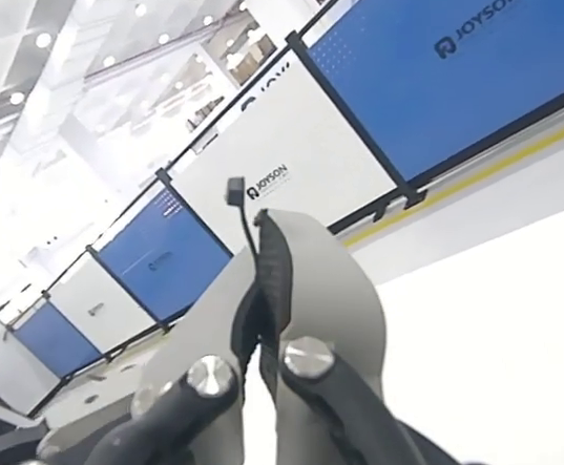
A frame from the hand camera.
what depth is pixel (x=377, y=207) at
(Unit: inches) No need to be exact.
105 inches, roughly.
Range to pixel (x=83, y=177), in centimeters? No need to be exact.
762 centimeters from the camera.
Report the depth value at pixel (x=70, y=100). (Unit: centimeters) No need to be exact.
771 centimeters.
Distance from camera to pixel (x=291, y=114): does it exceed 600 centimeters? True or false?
False.
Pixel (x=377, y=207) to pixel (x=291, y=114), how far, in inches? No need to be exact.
They're about 27 inches apart.
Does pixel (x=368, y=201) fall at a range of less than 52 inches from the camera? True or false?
False.
